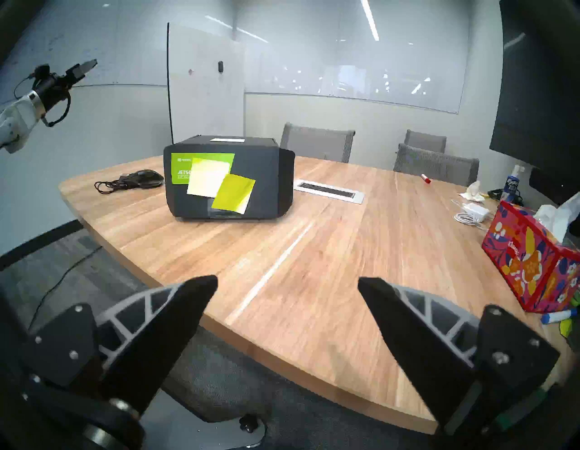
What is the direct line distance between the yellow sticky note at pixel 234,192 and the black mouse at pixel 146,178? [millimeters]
Just about 374 mm.

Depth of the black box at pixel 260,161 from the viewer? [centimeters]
Around 45.4 cm.

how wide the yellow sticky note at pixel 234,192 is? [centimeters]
Maybe 6.4 cm.

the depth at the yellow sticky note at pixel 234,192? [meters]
Maybe 0.451 m.

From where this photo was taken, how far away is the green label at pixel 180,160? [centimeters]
Depth: 43.6 cm.

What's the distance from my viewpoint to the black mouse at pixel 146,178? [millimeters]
Around 632 mm.

